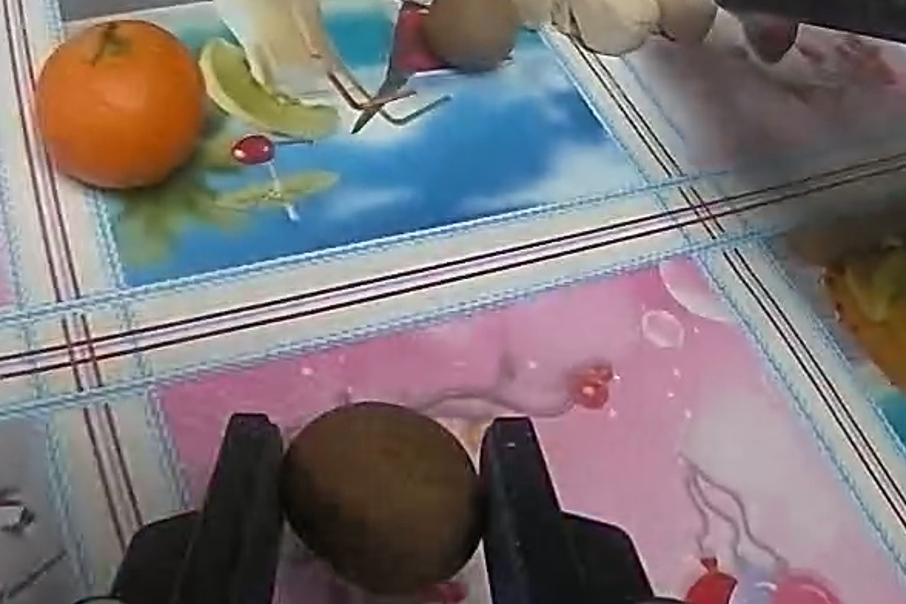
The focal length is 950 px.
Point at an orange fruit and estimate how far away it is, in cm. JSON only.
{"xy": [122, 90], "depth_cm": 17.8}
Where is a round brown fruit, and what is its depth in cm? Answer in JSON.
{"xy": [472, 26], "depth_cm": 23.0}
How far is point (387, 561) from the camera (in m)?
0.117
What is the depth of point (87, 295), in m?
0.175
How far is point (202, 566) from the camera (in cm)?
8.9
